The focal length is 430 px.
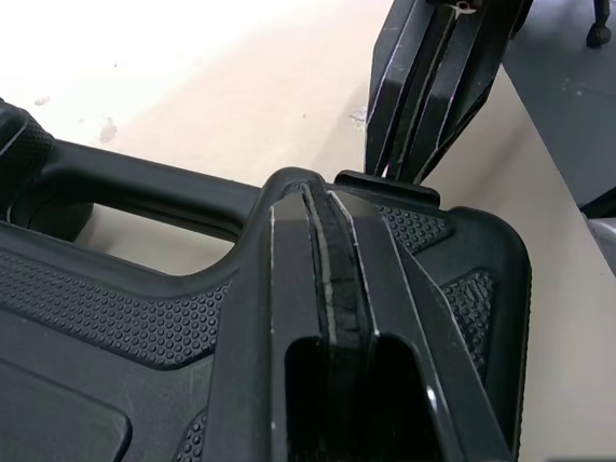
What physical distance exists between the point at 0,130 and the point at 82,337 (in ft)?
0.261

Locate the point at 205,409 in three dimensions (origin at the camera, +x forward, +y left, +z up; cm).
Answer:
(7.5, 1.8, -3.2)

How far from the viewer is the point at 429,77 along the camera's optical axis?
119mm

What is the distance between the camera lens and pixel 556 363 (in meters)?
0.126

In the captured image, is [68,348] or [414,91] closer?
[68,348]

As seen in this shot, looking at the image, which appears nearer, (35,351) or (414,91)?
(35,351)

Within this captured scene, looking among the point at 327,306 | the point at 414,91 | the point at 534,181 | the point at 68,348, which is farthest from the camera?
the point at 534,181

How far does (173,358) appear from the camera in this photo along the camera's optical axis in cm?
8.1

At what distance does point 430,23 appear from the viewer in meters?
0.122

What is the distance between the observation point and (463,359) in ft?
0.203

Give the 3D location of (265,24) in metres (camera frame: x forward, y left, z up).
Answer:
(0.237, 0.024, 0.116)

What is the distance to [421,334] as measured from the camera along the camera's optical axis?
0.061 m

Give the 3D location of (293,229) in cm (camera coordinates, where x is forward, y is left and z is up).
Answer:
(7.6, 0.3, 0.0)

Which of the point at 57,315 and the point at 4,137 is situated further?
the point at 4,137

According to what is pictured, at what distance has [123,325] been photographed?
0.283 feet

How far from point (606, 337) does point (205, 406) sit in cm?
12.2

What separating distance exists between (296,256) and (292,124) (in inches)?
5.16

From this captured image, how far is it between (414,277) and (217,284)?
0.130 feet

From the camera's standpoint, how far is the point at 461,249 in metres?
0.089

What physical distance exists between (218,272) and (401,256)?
38mm

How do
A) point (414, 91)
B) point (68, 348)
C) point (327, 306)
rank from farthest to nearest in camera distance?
1. point (414, 91)
2. point (68, 348)
3. point (327, 306)

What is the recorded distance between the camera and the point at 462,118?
0.376ft

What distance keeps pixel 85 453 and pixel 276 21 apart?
0.228 metres
